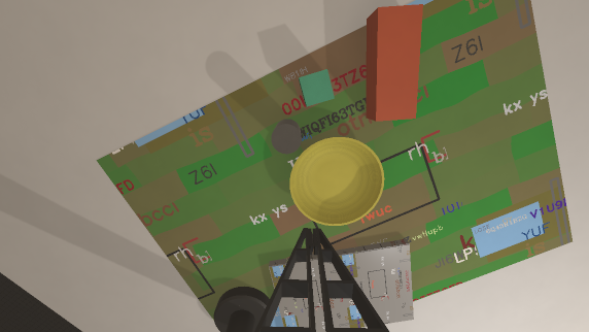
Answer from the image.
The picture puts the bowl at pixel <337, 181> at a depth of 12.9 inches.
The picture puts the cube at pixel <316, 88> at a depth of 10.4 inches.
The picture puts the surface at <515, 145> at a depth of 12.4 inches.
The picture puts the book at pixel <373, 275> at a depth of 14.3 inches.
